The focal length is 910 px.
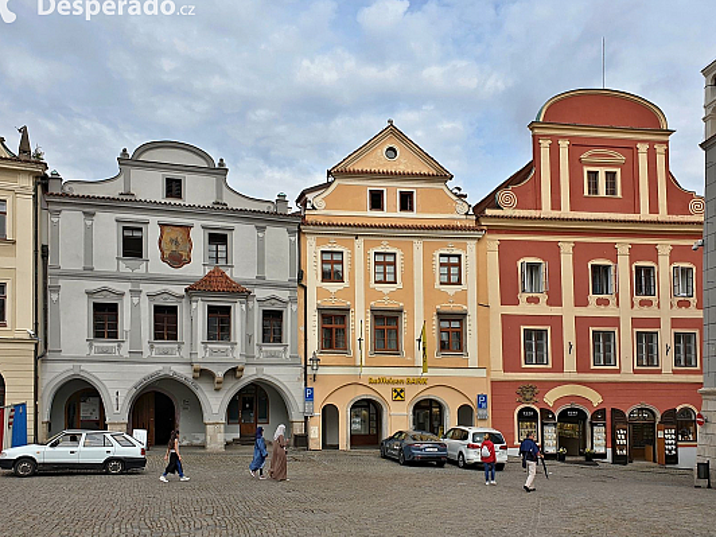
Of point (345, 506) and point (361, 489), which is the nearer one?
point (345, 506)

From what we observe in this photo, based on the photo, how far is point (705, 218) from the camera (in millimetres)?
29289

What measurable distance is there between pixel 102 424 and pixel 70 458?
12637 mm

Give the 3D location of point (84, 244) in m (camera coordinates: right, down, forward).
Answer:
(-11.30, -1.00, 37.74)

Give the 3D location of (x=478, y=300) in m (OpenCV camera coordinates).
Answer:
(5.62, 1.51, 42.43)

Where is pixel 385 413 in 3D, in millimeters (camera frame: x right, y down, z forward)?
(1246, 6555, 41123)

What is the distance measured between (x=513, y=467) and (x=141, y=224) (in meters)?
18.2

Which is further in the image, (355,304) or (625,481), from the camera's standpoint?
(355,304)

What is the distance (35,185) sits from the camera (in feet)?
118

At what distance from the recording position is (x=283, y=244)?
134ft

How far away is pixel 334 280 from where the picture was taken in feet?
136

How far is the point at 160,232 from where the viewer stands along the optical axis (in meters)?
38.9

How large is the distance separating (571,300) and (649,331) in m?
4.13

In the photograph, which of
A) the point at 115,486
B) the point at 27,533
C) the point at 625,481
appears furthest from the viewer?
the point at 625,481

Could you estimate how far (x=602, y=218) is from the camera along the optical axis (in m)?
43.4

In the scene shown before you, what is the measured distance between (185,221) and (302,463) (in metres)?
12.0

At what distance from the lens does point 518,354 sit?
42368 millimetres

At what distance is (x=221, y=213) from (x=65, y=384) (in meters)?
9.65

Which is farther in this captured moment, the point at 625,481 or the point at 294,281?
the point at 294,281

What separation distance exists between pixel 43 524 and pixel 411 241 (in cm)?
2708

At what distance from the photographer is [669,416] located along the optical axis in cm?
4282

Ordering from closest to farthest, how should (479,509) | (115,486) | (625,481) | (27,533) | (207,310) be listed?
(27,533) < (479,509) < (115,486) < (625,481) < (207,310)

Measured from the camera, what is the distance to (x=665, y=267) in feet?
143
